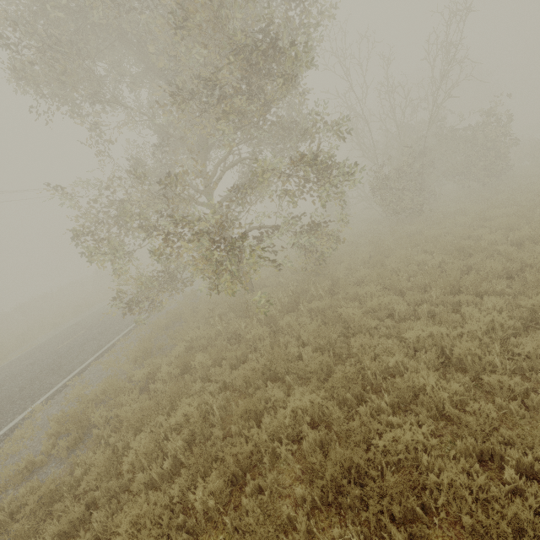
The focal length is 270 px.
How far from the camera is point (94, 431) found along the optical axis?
6207 millimetres

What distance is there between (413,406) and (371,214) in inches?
752

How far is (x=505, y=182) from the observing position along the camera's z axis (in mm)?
16922

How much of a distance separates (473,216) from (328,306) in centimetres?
891

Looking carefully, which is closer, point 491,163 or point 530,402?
point 530,402

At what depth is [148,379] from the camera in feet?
27.3

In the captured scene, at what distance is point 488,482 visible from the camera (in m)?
3.16

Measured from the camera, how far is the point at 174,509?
4141mm

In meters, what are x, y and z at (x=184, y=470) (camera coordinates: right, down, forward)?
(-1.46, 3.41, 4.60)

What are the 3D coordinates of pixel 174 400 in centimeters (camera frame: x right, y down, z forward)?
(-229, 312, 646)

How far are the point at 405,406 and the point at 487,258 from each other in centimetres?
661

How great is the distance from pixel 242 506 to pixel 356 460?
172cm

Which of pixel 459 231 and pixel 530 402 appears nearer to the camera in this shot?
pixel 530 402

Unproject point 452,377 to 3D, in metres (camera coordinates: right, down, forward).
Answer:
(3.31, 1.95, 4.90)

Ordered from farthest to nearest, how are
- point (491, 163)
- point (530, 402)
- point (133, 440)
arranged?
point (491, 163) > point (133, 440) > point (530, 402)

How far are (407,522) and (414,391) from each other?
1895mm

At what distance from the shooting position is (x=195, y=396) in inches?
246

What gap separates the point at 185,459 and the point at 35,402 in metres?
7.35

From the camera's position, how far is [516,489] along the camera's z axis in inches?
126

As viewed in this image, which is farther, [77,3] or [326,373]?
[77,3]

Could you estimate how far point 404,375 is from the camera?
5.03 m

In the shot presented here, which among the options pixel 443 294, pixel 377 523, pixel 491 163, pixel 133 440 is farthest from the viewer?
pixel 491 163
